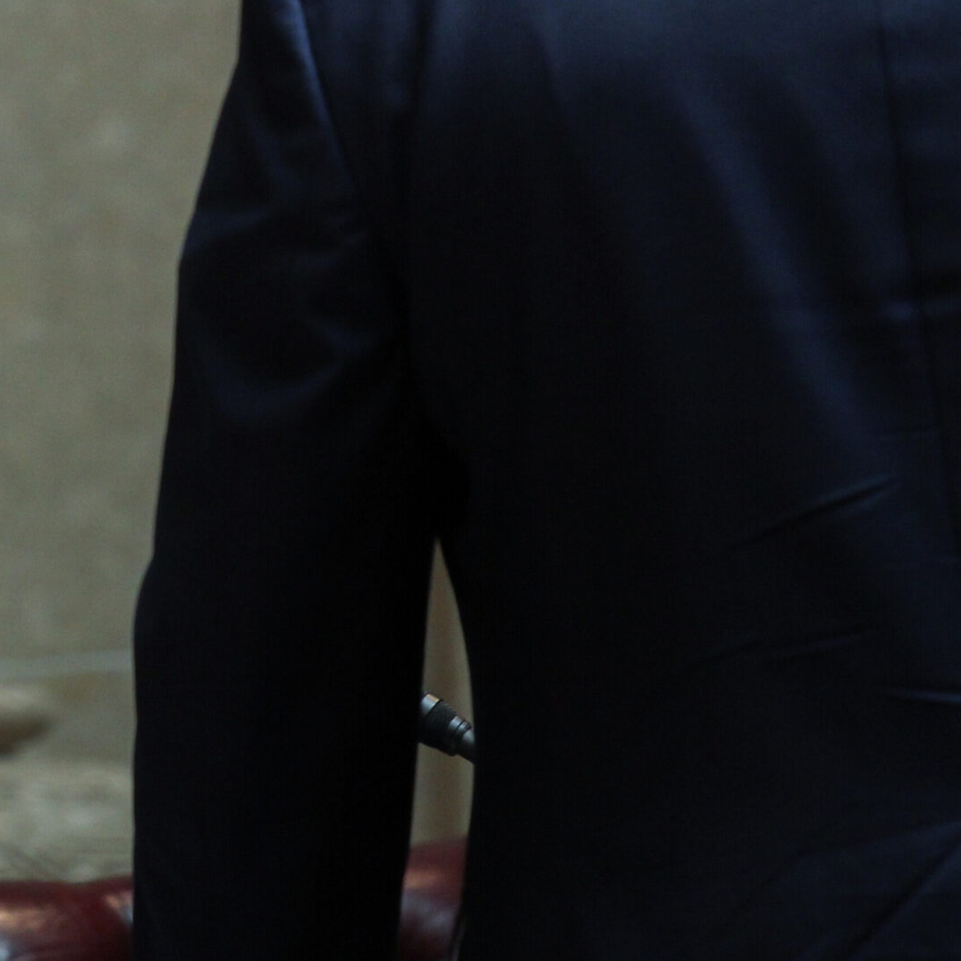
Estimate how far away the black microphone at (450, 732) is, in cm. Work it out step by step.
Opposite edges: (424, 694), (475, 760)
Real span parallel to the image plane ≈ 4.3 cm
Span in the image = sqrt((475 - 424)^2 + (760 - 694)^2) = 83 px
Focal length ≈ 13050 px
Distance = focal length * real span / span in the image = 13050 * 4.3 / 83 = 676.1 cm
